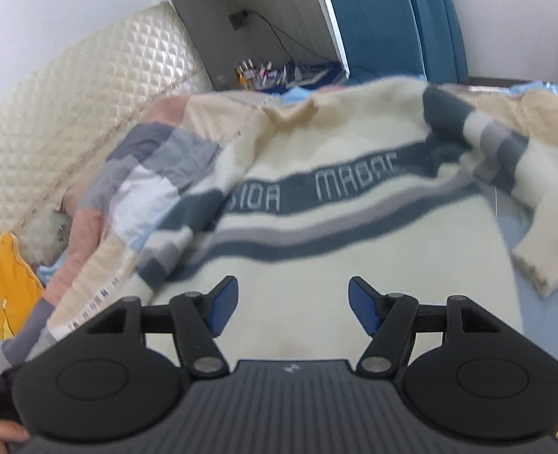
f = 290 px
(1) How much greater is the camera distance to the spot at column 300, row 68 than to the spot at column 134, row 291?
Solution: 88.0 cm
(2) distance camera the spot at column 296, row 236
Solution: 36.2 cm
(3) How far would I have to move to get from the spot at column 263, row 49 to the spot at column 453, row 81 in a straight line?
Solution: 134.5 cm
